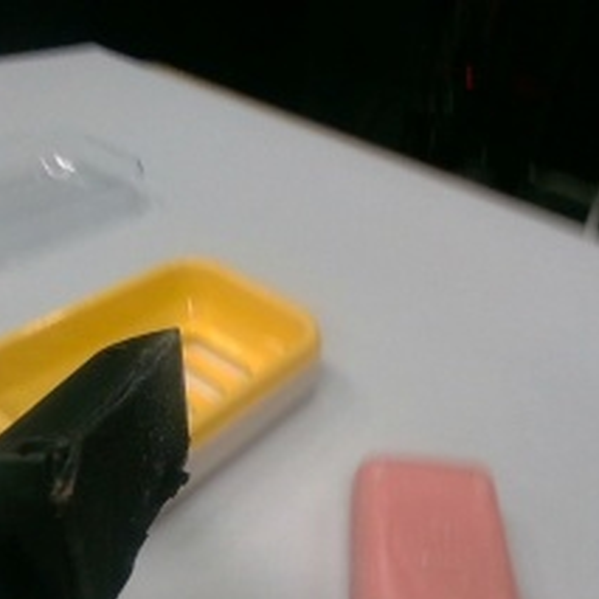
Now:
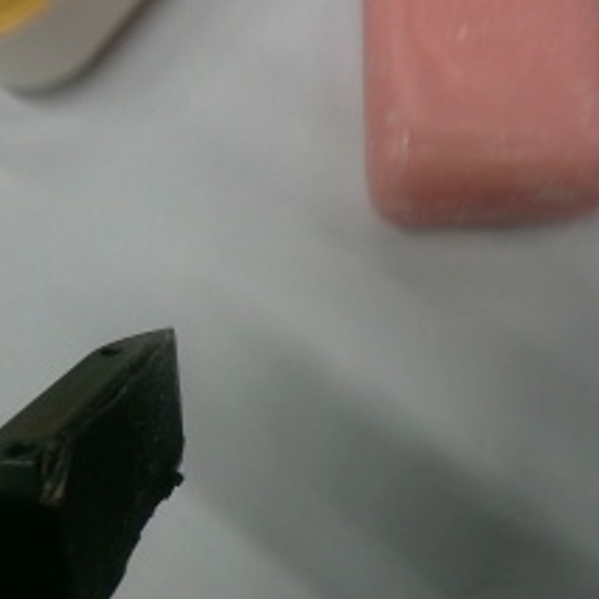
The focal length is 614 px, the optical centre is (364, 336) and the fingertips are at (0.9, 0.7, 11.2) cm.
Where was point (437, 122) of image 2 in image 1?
out of view
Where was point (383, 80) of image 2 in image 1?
[372, 585]
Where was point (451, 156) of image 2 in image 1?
out of view
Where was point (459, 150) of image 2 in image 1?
out of view
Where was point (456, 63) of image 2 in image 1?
[422, 579]
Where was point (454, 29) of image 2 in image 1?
[419, 557]
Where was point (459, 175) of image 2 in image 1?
out of view
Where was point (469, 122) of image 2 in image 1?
out of view
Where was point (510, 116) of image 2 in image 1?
out of view
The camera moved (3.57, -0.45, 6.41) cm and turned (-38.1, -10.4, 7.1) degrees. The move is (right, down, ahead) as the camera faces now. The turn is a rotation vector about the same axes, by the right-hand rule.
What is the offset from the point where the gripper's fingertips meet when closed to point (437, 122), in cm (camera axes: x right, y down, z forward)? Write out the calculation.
Same point in image 1: out of view, so can't triangulate
Depth ≈ 12.0 cm
Right of the camera = (x − centre x) × depth ÷ focal length = (437 − 364) × 12.0 ÷ 614 = 1.4 cm
Down from the camera = (y − centre y) × depth ÷ focal length = (122 − 336) × 12.0 ÷ 614 = -4.2 cm
From the fingertips = (right, down, depth) − fingertips = (1.4, -4.2, 12.0) − (0.9, 0.7, 11.2) = (0.5, -4.9, 0.8) cm
Would the fingertips close on that exact spot? no
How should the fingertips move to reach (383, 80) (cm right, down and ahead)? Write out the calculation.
Same point in image 1: (372, 585)
Lens distortion: small
Without the rotation = (372, 585) rotated by (38.1, 10.4, -7.1) degrees = (491, 150)
Disparity in x = 491 − 383 = 108 px
Pixels from centre = 491 − 364 = 127 px
Depth = (focal length × move right − pixels from centre × move ahead) ÷ disparity = (614 × 3.57 − 127 × 6.41) ÷ 108 = (2191.98 − 814.07) ÷ 108 = 1377.91 ÷ 108 = 12.8 cm
Right of the camera = (x − centre x) × depth ÷ focal length = (383 − 364) × 12.8 ÷ 614 = 0.4 cm
Down from the camera = (y − centre y) × depth ÷ focal length = (80 − 336) × 12.8 ÷ 614 = -5.3 cm
From the fingertips = (right, down, depth) − fingertips = (0.4, -5.3, 12.8) − (0.9, 0.7, 11.2) = (-0.5, -6.0, 1.6) cm
Would the fingertips close on that exact spot? no
